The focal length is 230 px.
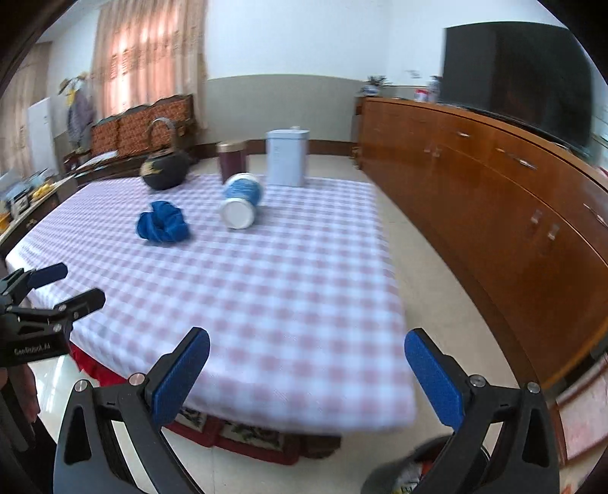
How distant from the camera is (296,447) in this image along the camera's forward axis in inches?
15.02

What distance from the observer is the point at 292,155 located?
46.2 cm

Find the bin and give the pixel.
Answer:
(402, 474)

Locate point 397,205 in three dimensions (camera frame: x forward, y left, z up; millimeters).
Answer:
(1526, -641, 399)

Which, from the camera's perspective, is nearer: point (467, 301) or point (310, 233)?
point (310, 233)

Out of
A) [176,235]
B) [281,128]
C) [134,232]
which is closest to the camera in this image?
[176,235]

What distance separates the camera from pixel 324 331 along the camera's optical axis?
0.22 meters

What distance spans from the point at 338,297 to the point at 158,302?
8.21 inches

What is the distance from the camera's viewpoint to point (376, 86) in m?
1.85

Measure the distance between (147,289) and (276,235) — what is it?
7.88 inches

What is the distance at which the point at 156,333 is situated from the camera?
0.648ft

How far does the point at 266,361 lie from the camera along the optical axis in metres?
0.19

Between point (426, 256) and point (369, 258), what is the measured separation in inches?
37.81

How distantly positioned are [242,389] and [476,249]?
3.405 ft

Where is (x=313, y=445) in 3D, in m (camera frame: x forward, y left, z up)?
(0.346, -0.013, -0.349)

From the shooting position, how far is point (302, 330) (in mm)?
217

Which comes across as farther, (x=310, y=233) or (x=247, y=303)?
(x=310, y=233)

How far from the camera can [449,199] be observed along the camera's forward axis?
3.203ft
